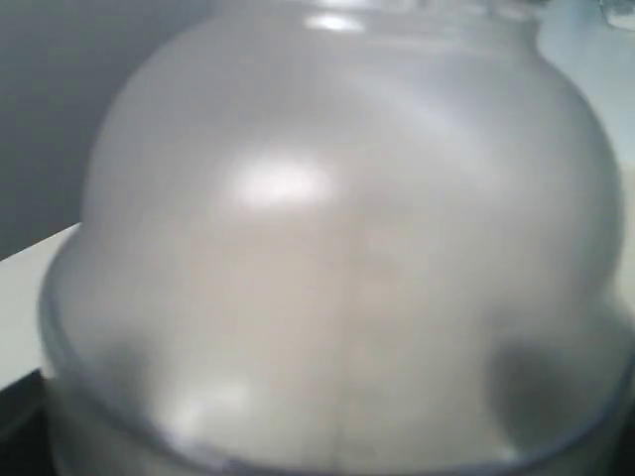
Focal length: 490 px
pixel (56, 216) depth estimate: 85 cm
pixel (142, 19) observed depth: 87 cm
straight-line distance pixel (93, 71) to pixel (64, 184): 20 cm
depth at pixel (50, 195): 83 cm
